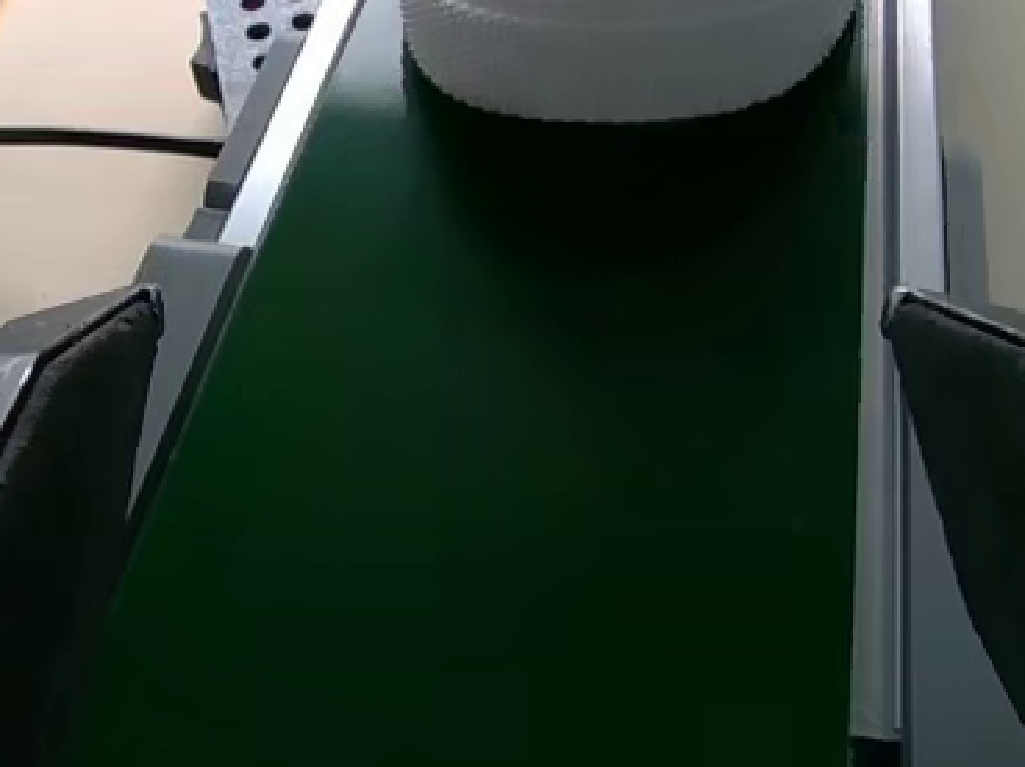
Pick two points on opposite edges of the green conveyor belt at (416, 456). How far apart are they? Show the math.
True span ≈ 7.8 cm
Endpoints: (179, 449), (854, 470)
Span in the image = √((854 - 179)² + (470 - 449)²) = 675 px
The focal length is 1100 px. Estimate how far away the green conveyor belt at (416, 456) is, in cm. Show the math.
Distance from the camera = focal length × true span / span in the image = 1100 × 7.8 / 675 = 12.7 cm
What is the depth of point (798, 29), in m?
0.146
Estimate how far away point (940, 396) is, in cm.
9.5
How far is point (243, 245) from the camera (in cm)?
14.8
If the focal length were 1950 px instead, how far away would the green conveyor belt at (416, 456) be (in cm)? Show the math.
Distance from the camera = focal length × true span / span in the image = 1950 × 7.8 / 675 = 22.5 cm
